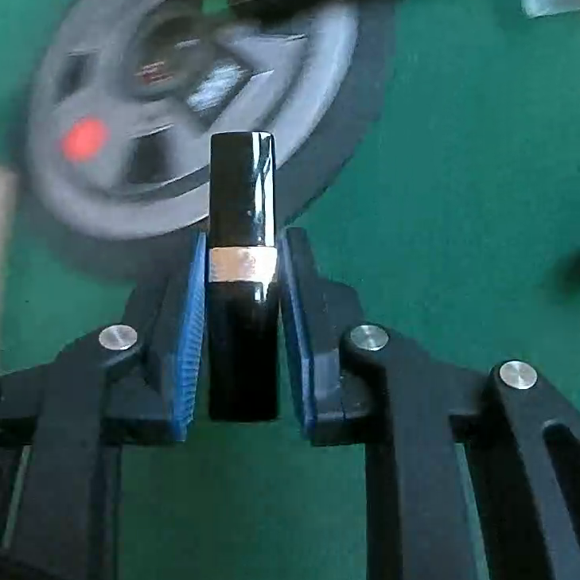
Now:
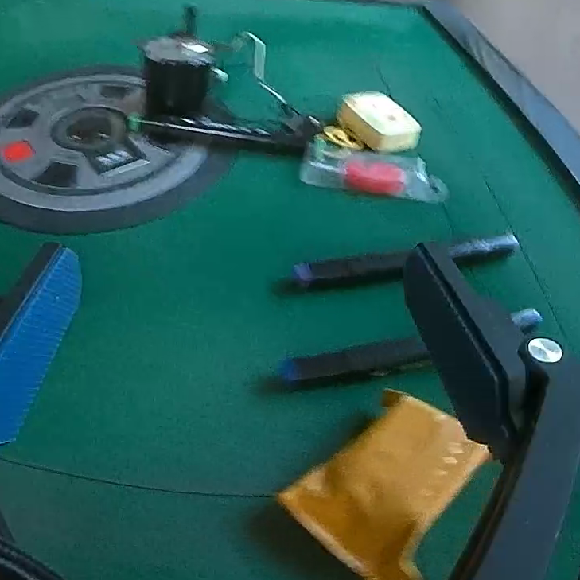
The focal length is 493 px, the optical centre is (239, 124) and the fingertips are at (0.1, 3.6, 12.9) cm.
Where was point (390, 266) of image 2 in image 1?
out of view
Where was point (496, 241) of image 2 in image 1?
out of view
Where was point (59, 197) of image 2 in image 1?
[162, 205]
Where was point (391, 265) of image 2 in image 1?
out of view
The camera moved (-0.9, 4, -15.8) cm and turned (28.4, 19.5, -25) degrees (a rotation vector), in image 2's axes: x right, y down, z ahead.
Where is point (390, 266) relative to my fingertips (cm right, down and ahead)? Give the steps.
Same point in image 1: out of view, so can't triangulate
Depth by eye ≈ 25.8 cm
Right of the camera ≈ 8.4 cm
Down from the camera ≈ 7.9 cm
From the fingertips = (right, down, depth) - fingertips = (8.4, 7.9, 25.8) - (0.1, 3.6, 12.9) = (8.3, 4.3, 12.9) cm
Between the fingers? no
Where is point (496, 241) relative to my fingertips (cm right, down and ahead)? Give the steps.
Same point in image 1: out of view, so can't triangulate
Depth by eye ≈ 27.0 cm
Right of the camera ≈ 15.9 cm
Down from the camera ≈ 7.2 cm
From the fingertips = (right, down, depth) - fingertips = (15.9, 7.2, 27.0) - (0.1, 3.6, 12.9) = (15.8, 3.6, 14.1) cm
Between the fingers? no
